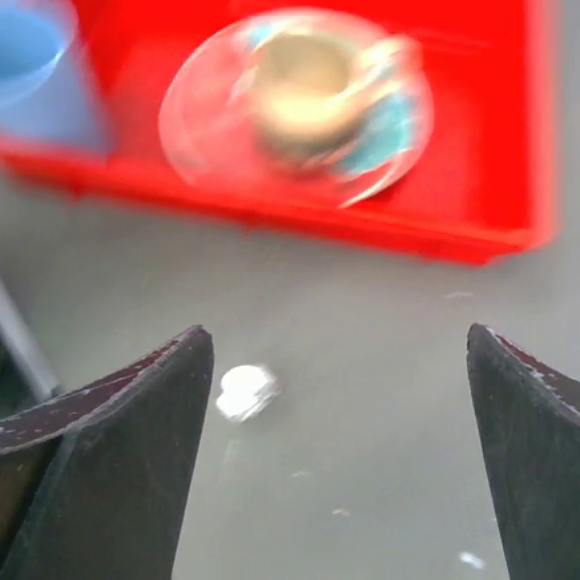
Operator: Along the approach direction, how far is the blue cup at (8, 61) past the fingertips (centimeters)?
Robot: Roughly 26.6 cm.
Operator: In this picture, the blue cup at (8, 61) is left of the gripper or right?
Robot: I'd say left.
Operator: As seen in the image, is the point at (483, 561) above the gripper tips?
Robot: No.
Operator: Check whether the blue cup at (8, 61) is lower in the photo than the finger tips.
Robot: No.
